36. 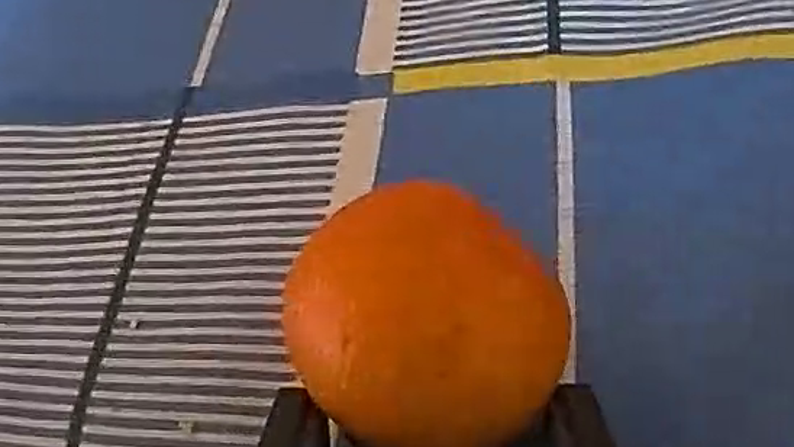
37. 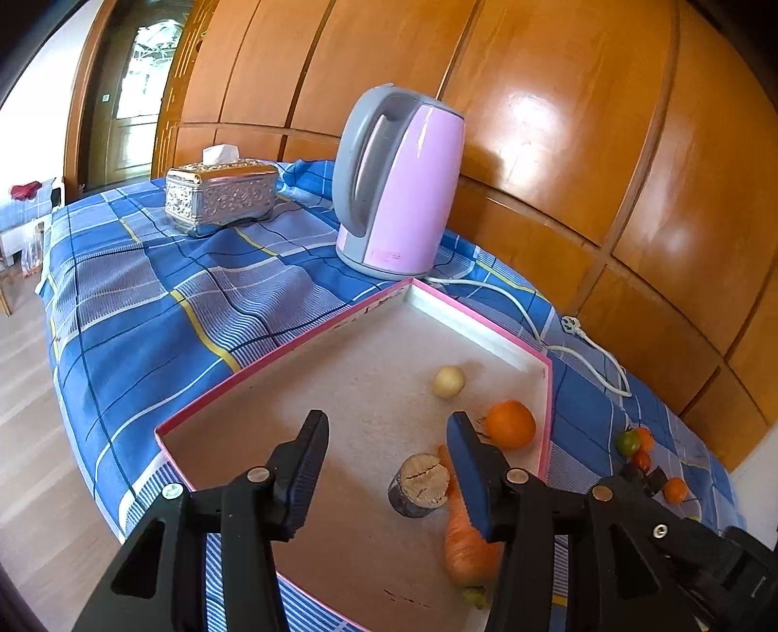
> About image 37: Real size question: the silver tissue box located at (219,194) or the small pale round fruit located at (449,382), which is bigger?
the silver tissue box
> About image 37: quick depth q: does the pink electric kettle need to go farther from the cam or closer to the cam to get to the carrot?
closer
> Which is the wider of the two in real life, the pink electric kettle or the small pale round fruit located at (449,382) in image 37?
the pink electric kettle
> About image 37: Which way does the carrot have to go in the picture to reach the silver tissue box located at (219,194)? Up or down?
up
